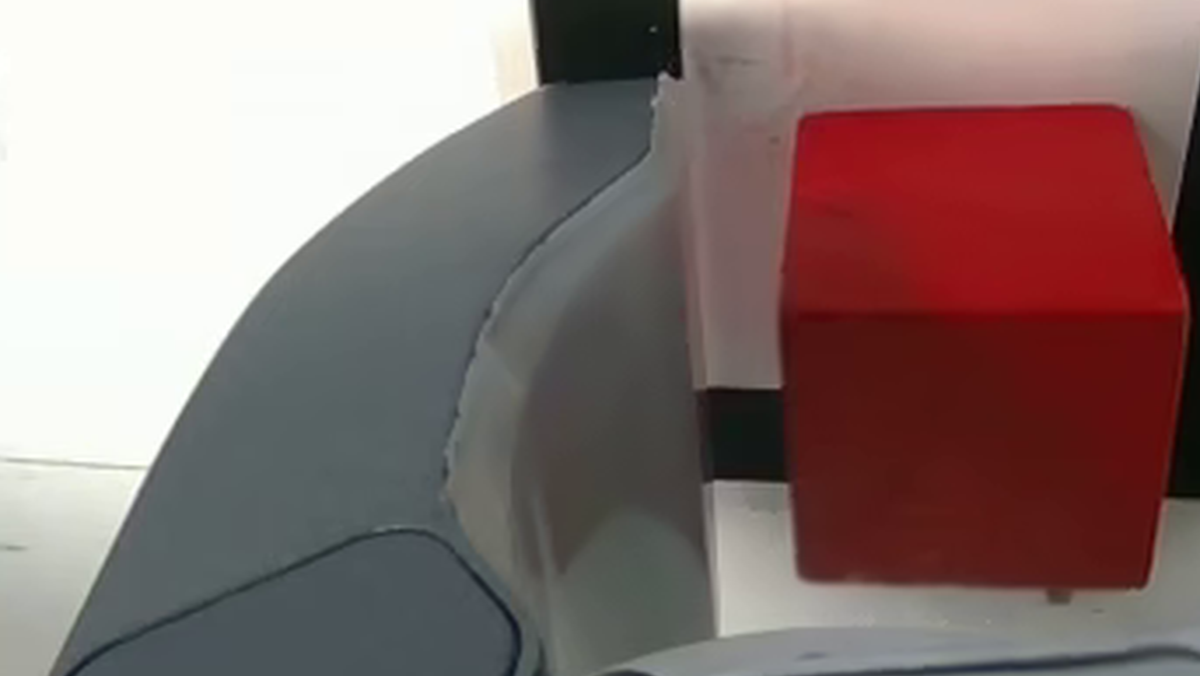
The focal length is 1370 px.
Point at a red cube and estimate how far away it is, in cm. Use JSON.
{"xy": [977, 278], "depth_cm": 13.5}
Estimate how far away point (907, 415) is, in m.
0.138
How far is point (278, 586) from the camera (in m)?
0.075
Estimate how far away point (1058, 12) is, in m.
0.157
